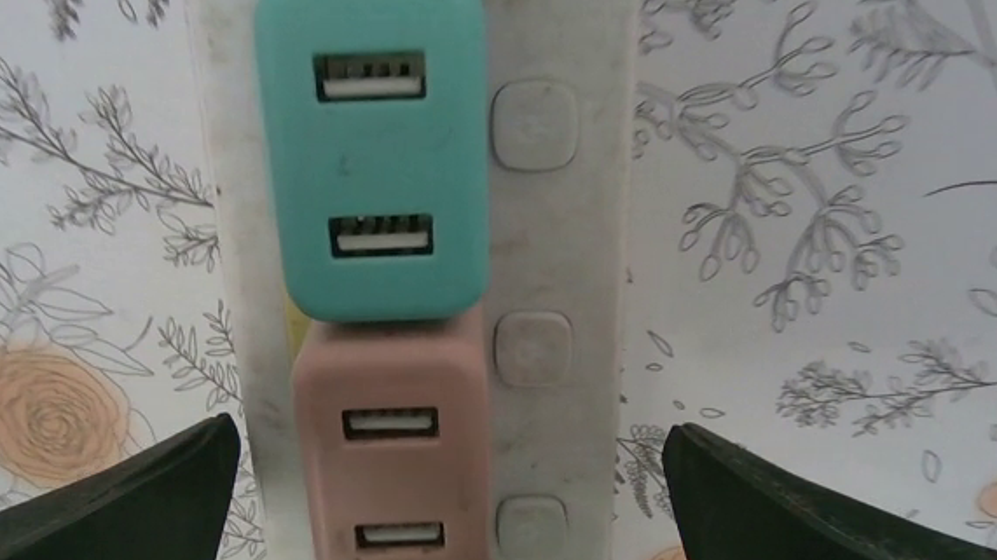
Which side of the pink square USB charger plug, left or right as the camera sees it, would you poke so that it slides farther from the white plastic power strip? right
If the gripper always grabs whichever remaining object is closest to the camera, would it grab the teal charger earlier than the white plastic power strip? yes
Would the white plastic power strip need a longer hook than the teal charger to pull it in to the camera? yes
Looking at this photo, which side of the pink square USB charger plug holds the white plastic power strip, right or left? right
